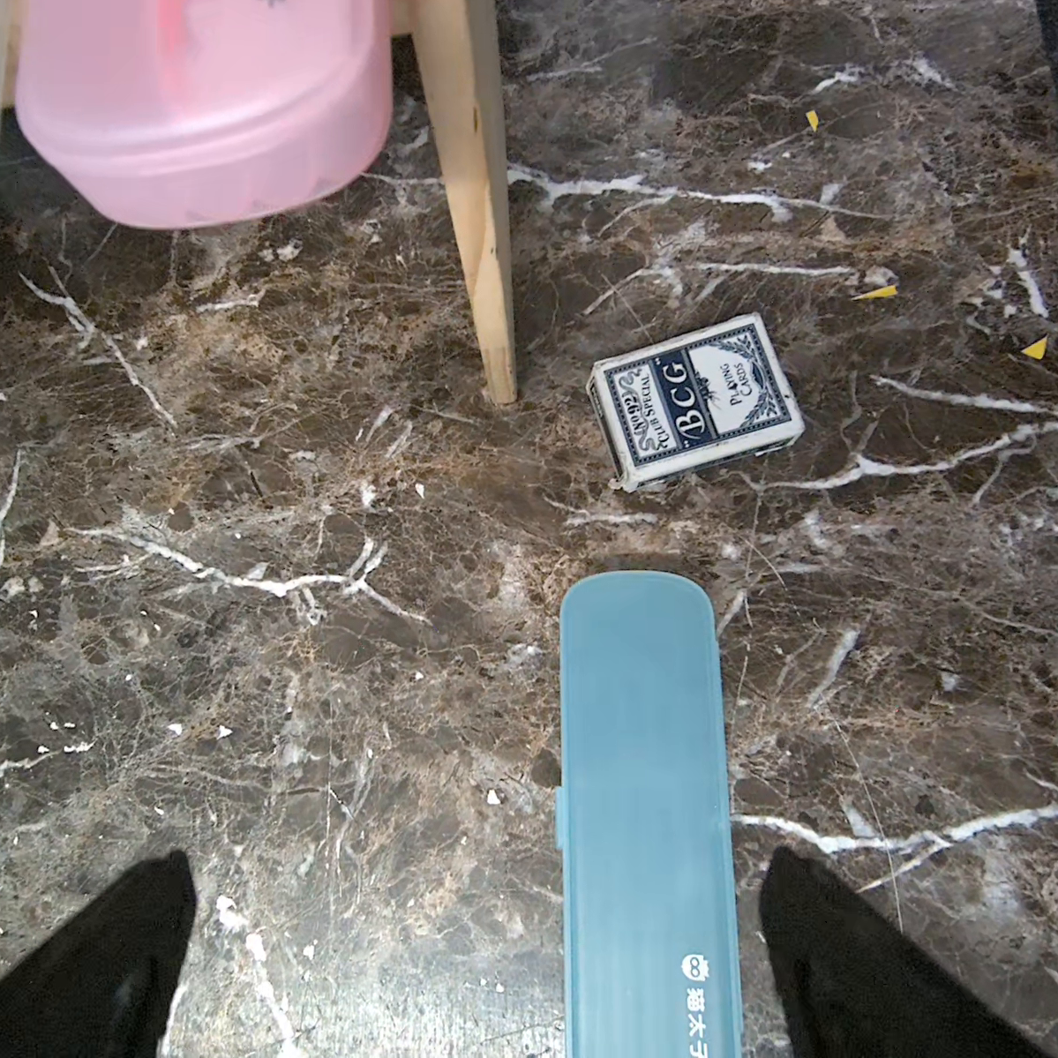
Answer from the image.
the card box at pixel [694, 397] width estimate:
3.7 inches
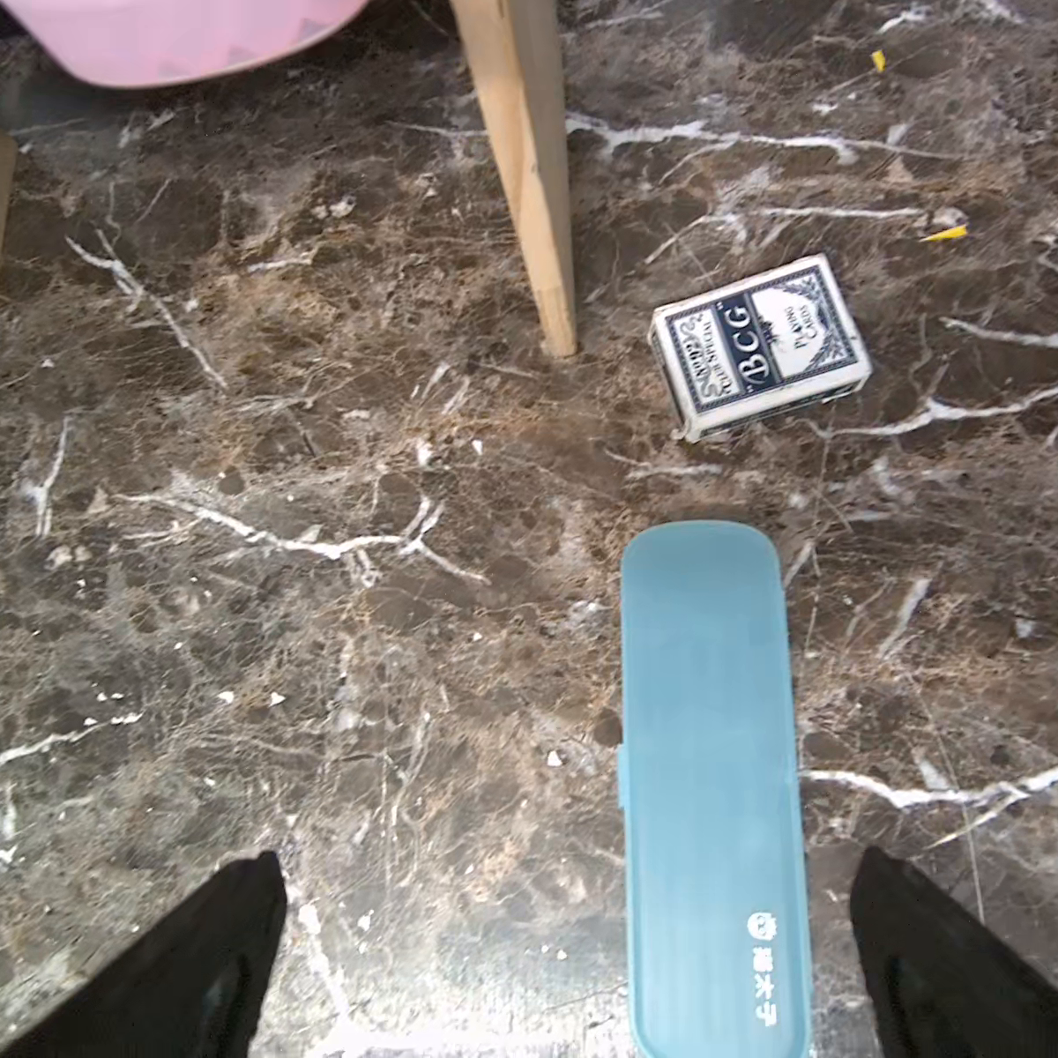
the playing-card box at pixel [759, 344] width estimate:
3.7 inches
